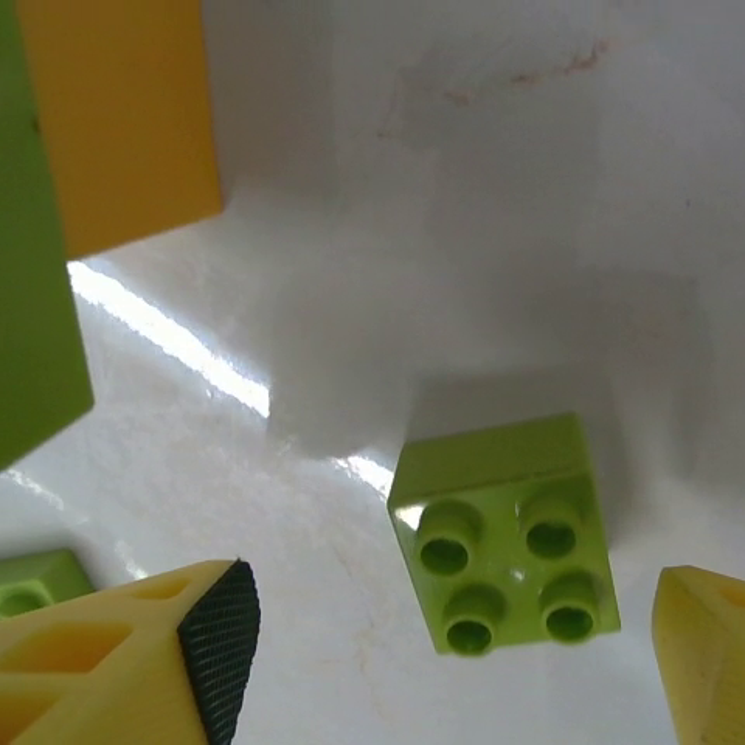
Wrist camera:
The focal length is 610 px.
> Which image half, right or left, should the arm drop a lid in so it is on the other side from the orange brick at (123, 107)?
Right
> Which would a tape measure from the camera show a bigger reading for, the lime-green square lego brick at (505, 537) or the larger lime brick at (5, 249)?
The lime-green square lego brick
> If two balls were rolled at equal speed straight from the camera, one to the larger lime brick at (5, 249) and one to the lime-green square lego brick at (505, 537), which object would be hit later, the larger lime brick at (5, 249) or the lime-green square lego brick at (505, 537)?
The lime-green square lego brick
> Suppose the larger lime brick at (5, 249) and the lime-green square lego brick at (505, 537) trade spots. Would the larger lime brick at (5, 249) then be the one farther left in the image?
No
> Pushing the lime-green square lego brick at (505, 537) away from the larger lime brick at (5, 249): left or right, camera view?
Right
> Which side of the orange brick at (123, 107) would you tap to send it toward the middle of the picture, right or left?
Left
